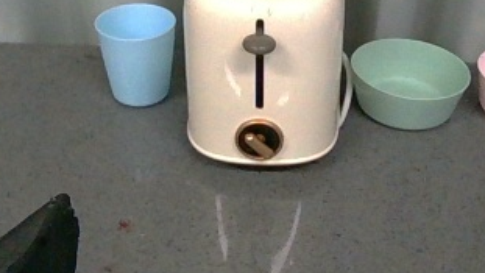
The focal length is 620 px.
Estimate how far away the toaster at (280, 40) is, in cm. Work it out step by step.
True span ≈ 12.4 cm
Endpoints: (184, 44), (342, 38)
Span in pixels = √((342 − 184)² + (44 − 38)²) = 158 px
Depth = focal length × true span ÷ span in pixels = 620 × 12.4 ÷ 158 = 48.7 cm
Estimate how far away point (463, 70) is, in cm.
62.9
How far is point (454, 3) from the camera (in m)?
0.708
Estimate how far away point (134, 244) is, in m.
0.470
